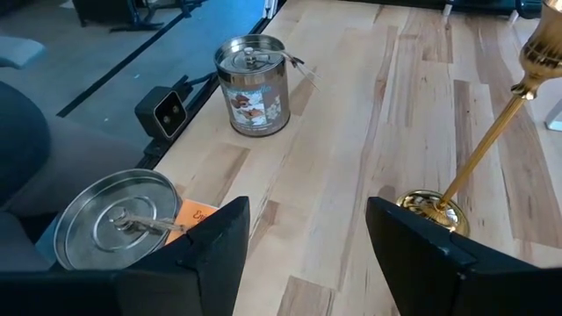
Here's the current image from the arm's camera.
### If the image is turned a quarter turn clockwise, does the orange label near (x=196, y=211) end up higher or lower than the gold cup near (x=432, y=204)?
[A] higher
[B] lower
A

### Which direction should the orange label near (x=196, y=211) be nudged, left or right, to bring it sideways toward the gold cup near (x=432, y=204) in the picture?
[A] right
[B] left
A

